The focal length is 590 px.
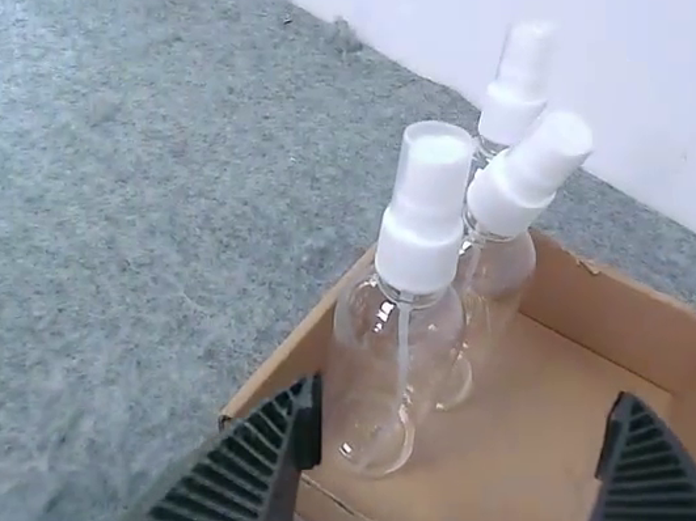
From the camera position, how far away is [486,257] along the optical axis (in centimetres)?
20.1

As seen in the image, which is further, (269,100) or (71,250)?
(269,100)

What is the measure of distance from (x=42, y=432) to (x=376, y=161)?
0.751 ft

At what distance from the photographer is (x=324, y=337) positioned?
235mm

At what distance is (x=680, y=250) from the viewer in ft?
1.090

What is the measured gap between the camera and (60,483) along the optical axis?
226mm

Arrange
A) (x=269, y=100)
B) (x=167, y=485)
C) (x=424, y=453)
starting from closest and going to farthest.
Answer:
(x=167, y=485), (x=424, y=453), (x=269, y=100)

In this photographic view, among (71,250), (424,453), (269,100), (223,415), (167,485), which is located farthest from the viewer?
(269,100)

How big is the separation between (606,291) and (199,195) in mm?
217

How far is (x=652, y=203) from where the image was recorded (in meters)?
0.351

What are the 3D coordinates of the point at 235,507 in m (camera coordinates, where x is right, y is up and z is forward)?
(-0.017, -0.038, 0.091)

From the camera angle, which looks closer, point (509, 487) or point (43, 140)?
point (509, 487)

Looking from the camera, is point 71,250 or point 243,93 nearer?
point 71,250

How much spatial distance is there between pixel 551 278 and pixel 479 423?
2.91 inches

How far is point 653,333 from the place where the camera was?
0.252 meters

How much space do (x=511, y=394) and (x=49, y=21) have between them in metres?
0.400

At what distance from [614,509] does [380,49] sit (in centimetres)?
40.2

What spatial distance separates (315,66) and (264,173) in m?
0.119

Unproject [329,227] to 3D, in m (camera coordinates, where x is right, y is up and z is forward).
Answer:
(-0.010, 0.019, 0.329)

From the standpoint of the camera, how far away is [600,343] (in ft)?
0.889

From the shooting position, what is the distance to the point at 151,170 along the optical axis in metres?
0.344

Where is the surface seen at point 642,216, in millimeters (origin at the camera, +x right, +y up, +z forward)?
(178, 27, 348)

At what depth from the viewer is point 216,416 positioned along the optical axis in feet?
0.814
